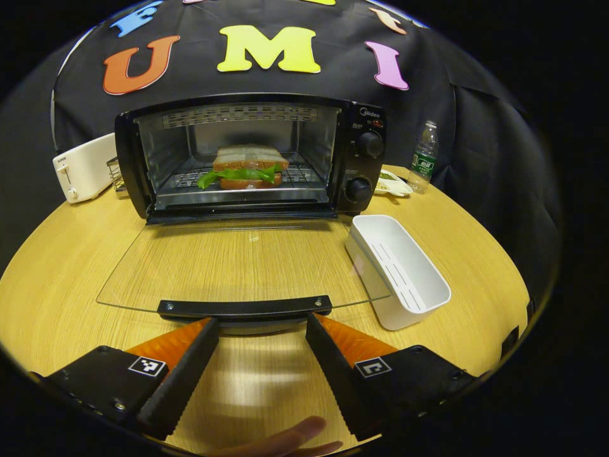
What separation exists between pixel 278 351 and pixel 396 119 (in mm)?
830

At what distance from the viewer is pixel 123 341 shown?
0.318 ft

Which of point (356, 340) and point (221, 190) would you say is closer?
point (356, 340)

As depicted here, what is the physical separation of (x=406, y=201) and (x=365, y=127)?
0.817 feet

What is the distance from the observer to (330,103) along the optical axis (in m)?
0.185

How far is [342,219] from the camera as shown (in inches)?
11.86

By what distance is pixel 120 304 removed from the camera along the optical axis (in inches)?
5.00

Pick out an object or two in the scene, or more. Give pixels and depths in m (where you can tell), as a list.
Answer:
- sandwich (247, 166): 0.231 m
- door handle (244, 307): 0.134 m
- glass door (244, 264)

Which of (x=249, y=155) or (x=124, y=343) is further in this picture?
(x=249, y=155)

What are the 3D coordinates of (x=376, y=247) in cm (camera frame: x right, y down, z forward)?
(9.5, 2.7, 25.3)

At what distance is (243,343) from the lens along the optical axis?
0.444 feet

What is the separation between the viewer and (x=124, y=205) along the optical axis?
26.6cm

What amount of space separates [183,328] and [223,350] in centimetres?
4.6

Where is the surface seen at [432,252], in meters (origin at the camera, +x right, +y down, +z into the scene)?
(0.199, 0.038, 0.265)

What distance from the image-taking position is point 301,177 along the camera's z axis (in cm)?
31.3

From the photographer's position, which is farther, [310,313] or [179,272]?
[179,272]

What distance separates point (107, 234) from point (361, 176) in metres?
0.383

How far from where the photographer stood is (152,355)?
0.204 ft
